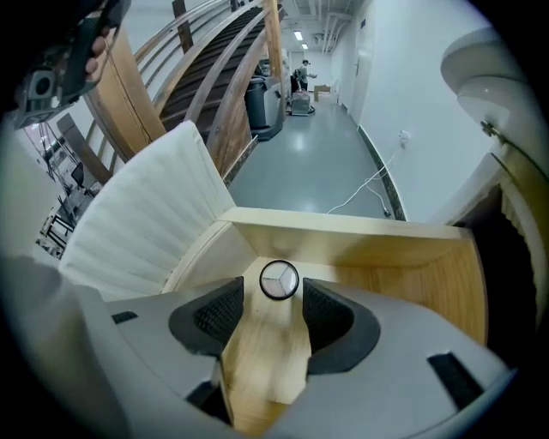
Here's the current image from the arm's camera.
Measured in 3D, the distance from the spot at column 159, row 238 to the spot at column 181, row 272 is 34mm.
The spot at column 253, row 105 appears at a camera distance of 1099mm.
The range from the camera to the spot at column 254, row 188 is 1015mm.
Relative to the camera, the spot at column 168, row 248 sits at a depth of 75mm.
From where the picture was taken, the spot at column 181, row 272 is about 84mm away.
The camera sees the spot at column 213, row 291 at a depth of 78mm.
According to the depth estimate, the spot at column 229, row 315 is 86mm from the camera.
